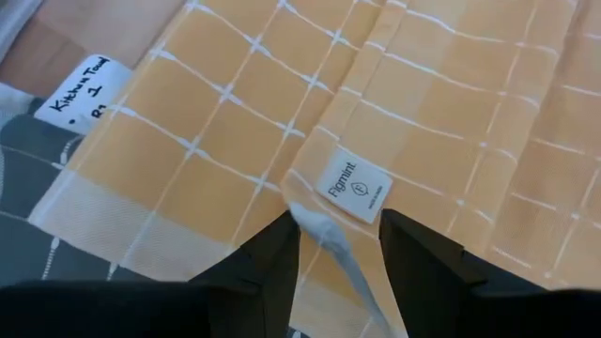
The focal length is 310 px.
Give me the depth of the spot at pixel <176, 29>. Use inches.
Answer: 5.7
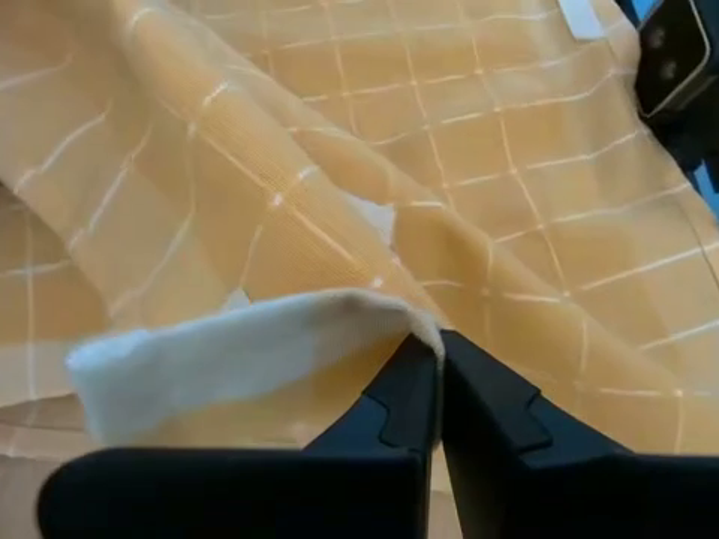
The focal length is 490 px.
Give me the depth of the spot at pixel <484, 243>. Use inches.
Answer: 7.9
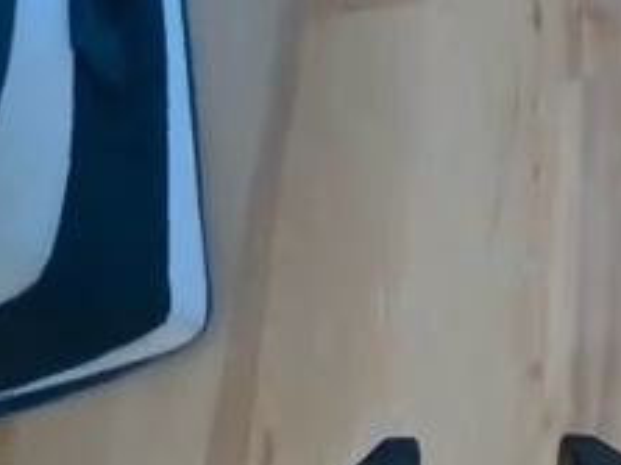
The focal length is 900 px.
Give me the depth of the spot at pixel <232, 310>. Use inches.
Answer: 11.2
